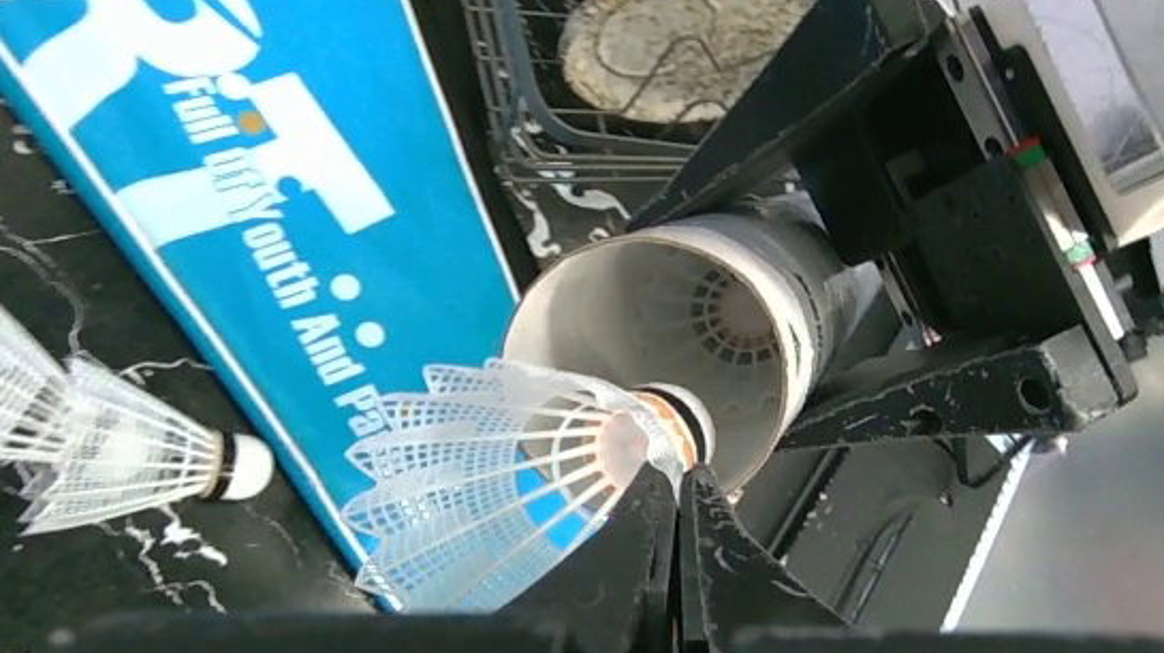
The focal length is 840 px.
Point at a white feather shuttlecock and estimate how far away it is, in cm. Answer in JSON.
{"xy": [35, 387], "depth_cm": 29.0}
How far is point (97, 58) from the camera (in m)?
0.349
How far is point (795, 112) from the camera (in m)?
0.197
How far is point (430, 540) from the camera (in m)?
0.166
